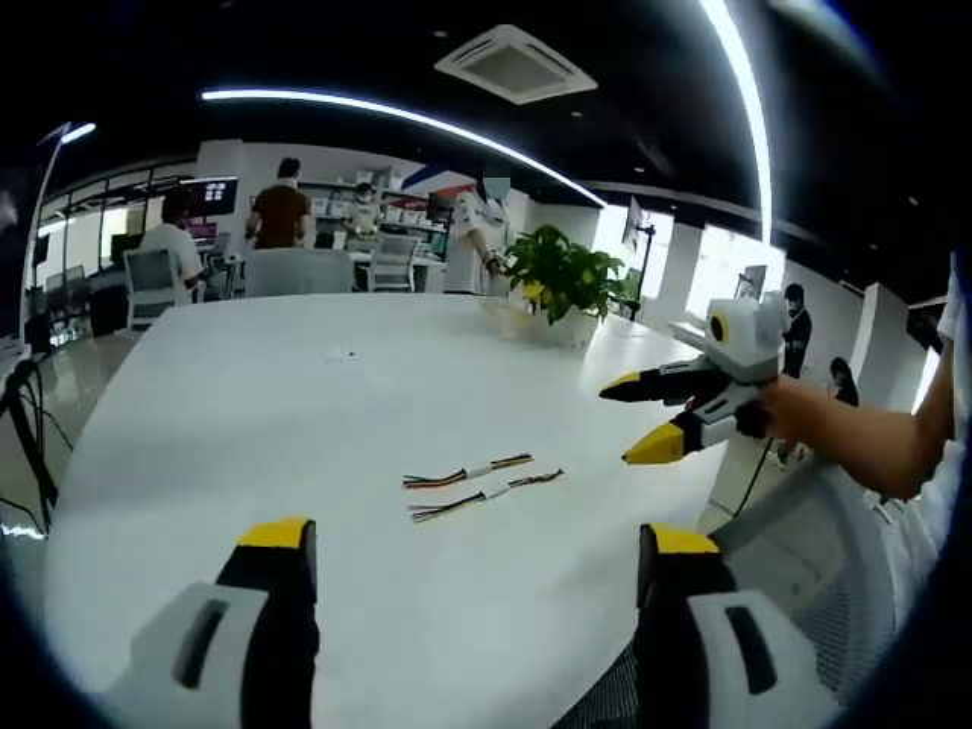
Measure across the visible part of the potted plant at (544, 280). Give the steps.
Real span ≈ 31.6 cm
Endpoints: (508, 262), (607, 314)
Apparent span = √((607 - 508)² + (314 - 262)²) = 112 px
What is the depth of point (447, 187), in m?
5.454
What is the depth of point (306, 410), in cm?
37.8
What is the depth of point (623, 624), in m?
0.181
